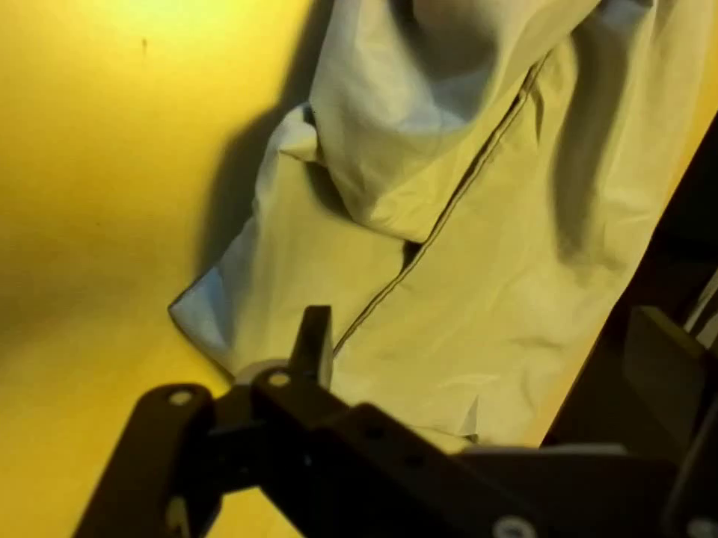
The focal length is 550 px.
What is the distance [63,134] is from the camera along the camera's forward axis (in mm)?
185

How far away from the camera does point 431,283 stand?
11.82 inches

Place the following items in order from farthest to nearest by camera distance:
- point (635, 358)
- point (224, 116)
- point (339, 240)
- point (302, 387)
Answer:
point (339, 240), point (224, 116), point (635, 358), point (302, 387)

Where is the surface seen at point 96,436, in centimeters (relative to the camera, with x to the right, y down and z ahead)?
(-11.2, 7.2, 23.8)

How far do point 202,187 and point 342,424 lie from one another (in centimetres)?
15.1

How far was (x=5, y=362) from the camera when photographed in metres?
0.204

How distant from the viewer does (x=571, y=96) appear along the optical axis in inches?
11.66

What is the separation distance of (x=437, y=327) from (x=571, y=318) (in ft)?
0.333

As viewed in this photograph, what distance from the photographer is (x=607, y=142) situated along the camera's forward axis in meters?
0.299

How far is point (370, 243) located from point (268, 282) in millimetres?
58

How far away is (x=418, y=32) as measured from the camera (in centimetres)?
21.9

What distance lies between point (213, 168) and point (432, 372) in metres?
0.182

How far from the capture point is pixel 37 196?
0.616ft

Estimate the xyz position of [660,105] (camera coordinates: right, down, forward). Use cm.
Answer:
(17.0, -9.2, 30.6)

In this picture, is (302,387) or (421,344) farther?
(421,344)

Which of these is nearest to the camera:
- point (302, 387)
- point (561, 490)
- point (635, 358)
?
point (561, 490)

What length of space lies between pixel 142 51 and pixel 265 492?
0.150 metres

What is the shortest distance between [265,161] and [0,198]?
8.8 centimetres

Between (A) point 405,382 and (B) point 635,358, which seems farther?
(A) point 405,382

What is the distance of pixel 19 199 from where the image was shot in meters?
0.185

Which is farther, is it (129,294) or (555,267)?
(555,267)

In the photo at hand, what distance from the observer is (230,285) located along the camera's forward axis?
23.3 centimetres

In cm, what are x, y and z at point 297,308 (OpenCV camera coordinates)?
(-2.9, 1.9, 26.1)
